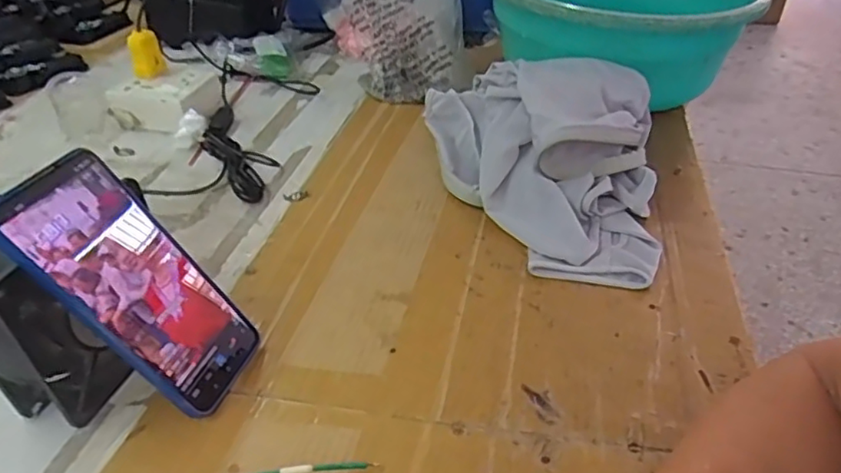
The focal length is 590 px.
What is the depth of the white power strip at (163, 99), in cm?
68.4
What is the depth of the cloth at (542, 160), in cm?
59.0
